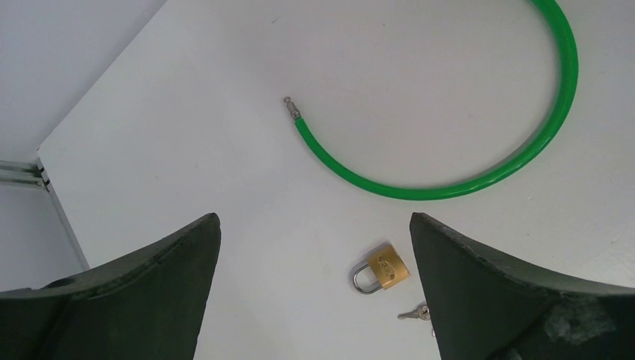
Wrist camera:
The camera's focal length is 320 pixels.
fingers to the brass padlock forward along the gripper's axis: 7 centimeters
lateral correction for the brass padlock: Right
